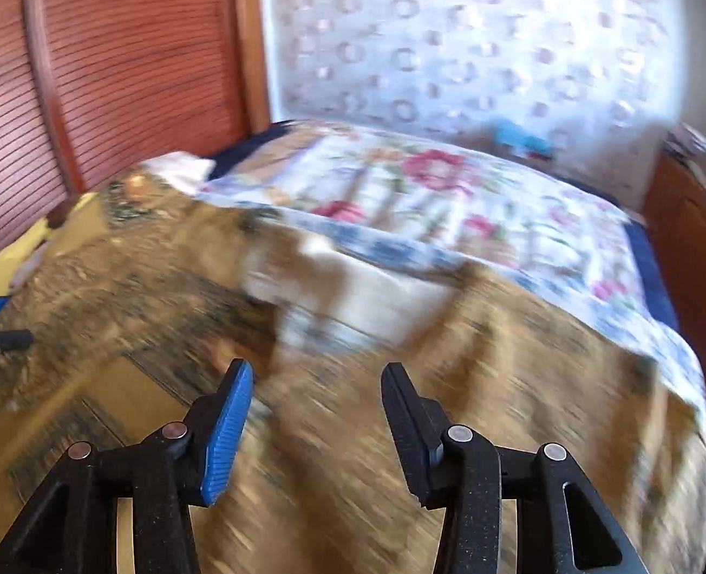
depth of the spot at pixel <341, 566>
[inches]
Roughly 4.2 in.
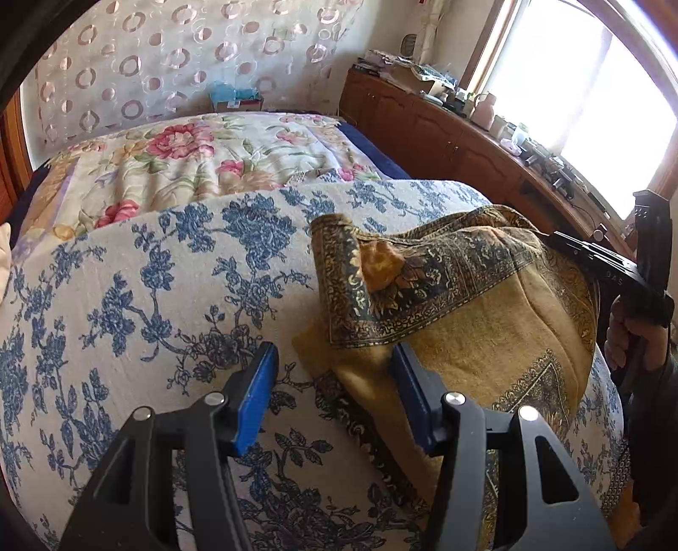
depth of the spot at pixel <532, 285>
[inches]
Roughly 6.1 in.
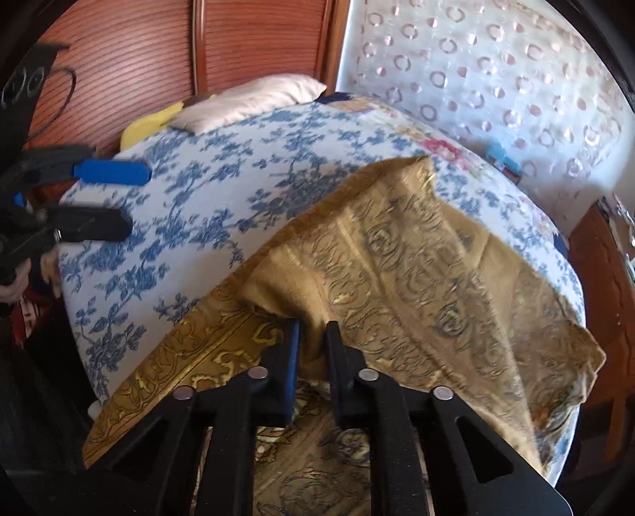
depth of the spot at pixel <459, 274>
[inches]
Roughly 5.7 in.
